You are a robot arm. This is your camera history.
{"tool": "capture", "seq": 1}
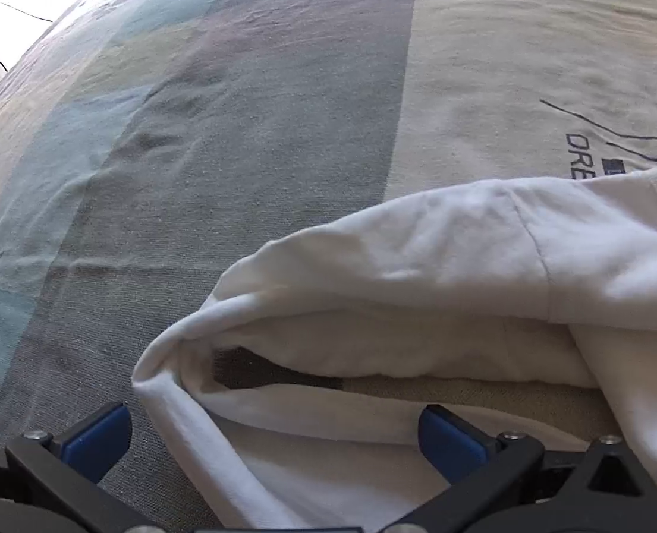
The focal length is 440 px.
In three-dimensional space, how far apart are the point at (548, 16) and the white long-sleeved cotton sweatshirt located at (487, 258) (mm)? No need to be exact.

That's roughly 267 mm.

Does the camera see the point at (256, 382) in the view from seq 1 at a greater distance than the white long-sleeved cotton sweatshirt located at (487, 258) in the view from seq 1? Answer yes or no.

Yes

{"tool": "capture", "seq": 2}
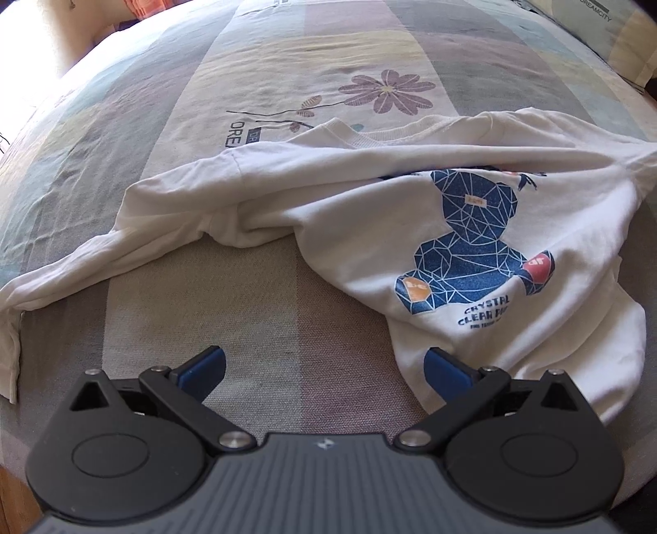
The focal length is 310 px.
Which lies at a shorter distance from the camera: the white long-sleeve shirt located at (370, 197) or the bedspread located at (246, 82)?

The white long-sleeve shirt sits closer.

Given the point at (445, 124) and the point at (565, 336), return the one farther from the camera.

The more distant is the point at (445, 124).

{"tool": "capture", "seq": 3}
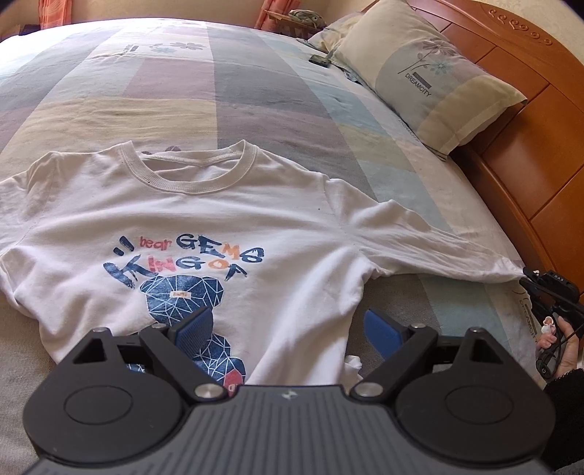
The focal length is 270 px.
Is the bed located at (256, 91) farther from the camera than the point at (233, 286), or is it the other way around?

The bed located at (256, 91) is further.

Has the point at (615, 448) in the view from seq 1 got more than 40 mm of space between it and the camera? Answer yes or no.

Yes

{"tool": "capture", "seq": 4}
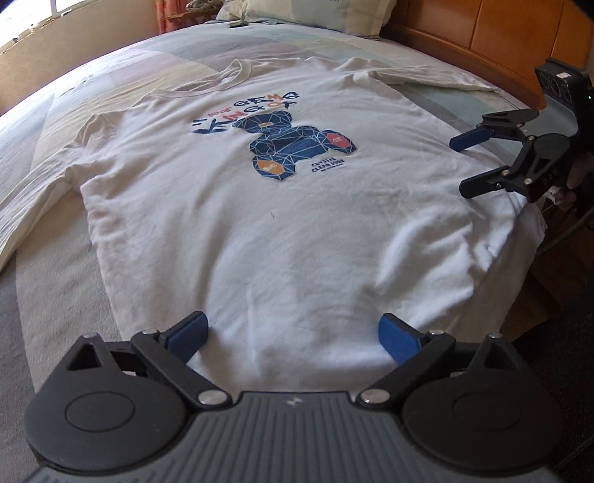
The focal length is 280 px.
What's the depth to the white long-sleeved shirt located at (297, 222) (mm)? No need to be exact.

That's 192 mm.

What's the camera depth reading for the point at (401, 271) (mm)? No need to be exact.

Its depth is about 171 mm.

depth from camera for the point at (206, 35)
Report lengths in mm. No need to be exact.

The depth is 713 mm.

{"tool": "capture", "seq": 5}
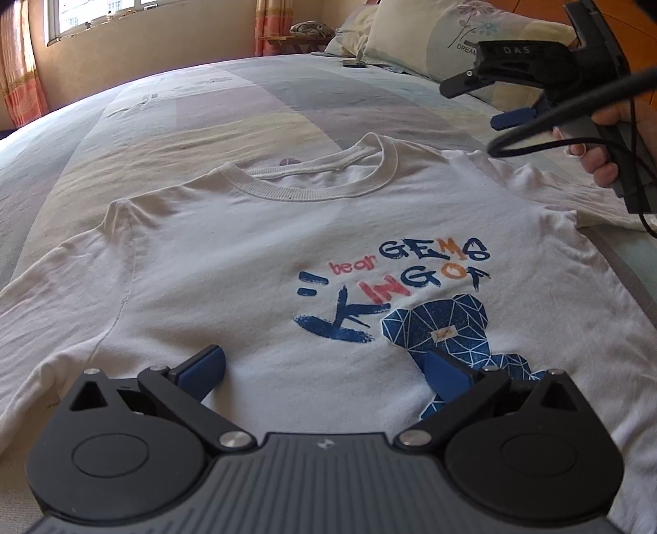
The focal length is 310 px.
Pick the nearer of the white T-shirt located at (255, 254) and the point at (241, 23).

Should be the white T-shirt located at (255, 254).

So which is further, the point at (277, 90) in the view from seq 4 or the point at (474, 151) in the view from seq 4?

The farther one is the point at (277, 90) in the view from seq 4.

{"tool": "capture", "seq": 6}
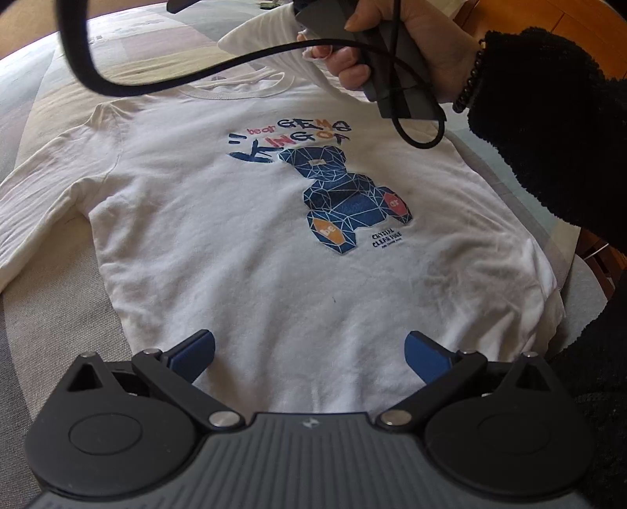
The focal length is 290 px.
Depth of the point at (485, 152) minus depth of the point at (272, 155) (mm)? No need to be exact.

The gap is 151 mm.

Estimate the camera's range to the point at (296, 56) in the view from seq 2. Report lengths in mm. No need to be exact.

Somewhere near 353 mm.

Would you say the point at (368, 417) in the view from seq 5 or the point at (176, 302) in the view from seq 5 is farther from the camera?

Farther: the point at (176, 302) in the view from seq 5

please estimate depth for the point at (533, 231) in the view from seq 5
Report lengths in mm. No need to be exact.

The point at (533, 231) in the view from seq 5 sits about 231 mm away.

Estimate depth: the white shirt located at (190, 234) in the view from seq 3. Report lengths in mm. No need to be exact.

Looks like 254 mm.

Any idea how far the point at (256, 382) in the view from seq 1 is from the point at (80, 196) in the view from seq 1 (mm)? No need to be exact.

Just about 240 mm.

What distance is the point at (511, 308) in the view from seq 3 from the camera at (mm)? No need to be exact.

Depth: 380 mm.

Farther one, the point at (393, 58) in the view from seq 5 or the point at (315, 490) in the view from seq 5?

It's the point at (393, 58) in the view from seq 5.

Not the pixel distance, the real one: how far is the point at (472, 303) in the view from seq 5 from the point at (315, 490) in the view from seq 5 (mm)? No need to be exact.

Just about 161 mm.

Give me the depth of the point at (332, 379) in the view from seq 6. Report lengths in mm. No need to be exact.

Roughly 163 mm from the viewpoint.

